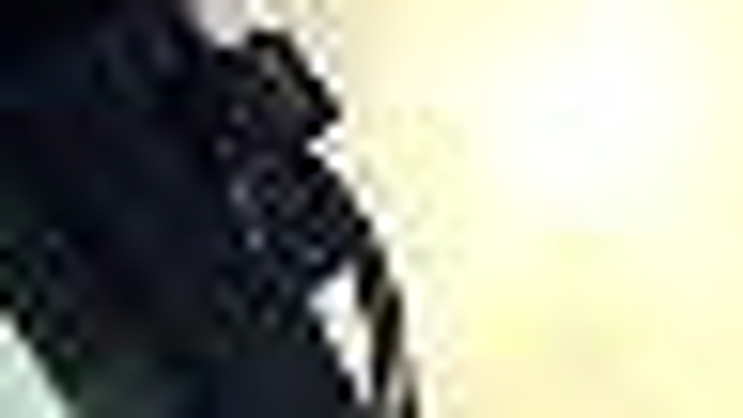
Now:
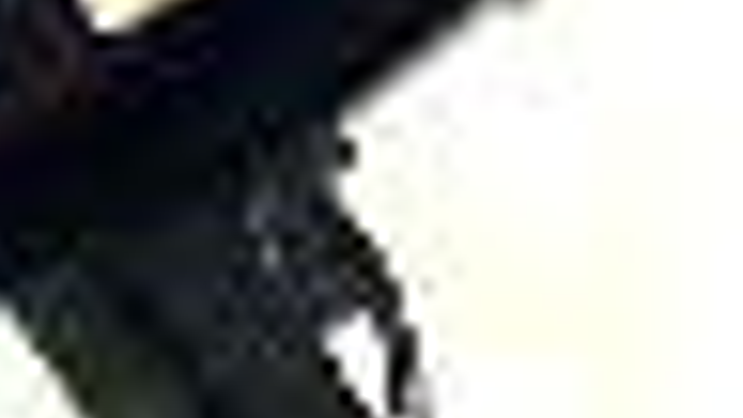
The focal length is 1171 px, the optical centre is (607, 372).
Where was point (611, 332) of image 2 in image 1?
out of view
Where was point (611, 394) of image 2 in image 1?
out of view
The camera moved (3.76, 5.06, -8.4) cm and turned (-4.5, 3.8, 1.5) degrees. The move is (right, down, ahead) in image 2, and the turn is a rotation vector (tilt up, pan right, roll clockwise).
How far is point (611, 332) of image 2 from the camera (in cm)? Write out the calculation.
In image 1: out of view, so can't triangulate
Depth by eye ~ 24.6 cm
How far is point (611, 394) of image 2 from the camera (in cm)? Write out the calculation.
In image 1: out of view, so can't triangulate
Depth by eye ~ 25.3 cm
